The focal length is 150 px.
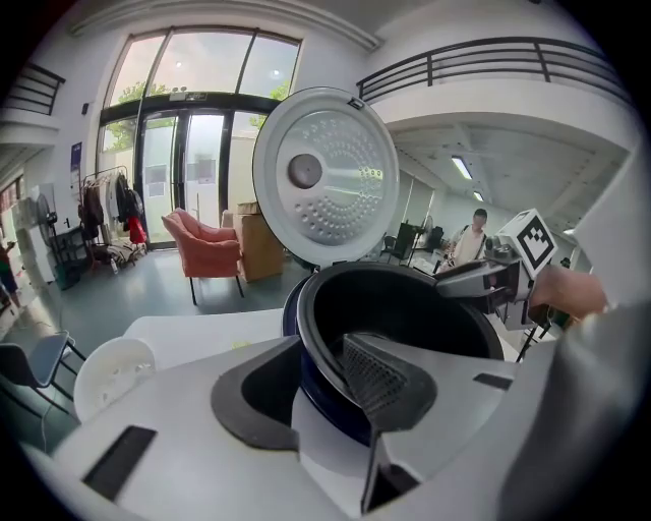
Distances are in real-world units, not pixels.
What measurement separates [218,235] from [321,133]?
1826 mm

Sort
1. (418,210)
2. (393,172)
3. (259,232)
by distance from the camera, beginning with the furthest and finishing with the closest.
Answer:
(418,210), (259,232), (393,172)

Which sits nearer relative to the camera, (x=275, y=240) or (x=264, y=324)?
(x=264, y=324)

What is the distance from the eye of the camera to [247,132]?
2.052m

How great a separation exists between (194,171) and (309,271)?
2569 millimetres

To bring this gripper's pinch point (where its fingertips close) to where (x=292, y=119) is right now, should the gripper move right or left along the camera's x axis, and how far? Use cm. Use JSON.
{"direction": "left", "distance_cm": 4.2}

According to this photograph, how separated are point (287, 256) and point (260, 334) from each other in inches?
92.46

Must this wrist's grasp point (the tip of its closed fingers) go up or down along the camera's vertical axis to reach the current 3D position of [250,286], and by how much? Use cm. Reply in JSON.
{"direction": "down", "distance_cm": 25.3}

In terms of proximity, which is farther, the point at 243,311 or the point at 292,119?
the point at 243,311

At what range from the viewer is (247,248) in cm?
161.9

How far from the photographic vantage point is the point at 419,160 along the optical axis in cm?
338.6

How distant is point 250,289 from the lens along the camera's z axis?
5.524ft

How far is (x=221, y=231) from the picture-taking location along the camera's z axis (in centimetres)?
160.5

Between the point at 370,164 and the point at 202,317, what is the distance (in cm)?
55.5

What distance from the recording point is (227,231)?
5.446ft

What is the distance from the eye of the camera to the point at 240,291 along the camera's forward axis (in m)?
1.527

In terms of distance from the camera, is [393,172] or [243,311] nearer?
[393,172]

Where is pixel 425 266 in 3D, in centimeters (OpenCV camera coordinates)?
(131.7, 6.5, 170.3)

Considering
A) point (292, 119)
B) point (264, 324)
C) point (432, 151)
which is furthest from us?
point (432, 151)

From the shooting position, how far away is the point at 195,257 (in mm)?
1131

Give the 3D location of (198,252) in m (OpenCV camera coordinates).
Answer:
(-1.053, -0.070, 1.126)

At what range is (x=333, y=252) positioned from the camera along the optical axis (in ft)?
0.801

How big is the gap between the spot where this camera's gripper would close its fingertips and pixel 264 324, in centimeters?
36.2

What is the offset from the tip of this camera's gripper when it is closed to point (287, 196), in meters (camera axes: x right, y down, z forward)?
(-0.050, -0.135, 0.075)

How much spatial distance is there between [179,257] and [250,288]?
1586 mm

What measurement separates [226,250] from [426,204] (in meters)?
6.317

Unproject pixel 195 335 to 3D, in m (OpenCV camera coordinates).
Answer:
(-0.322, 0.193, 0.309)
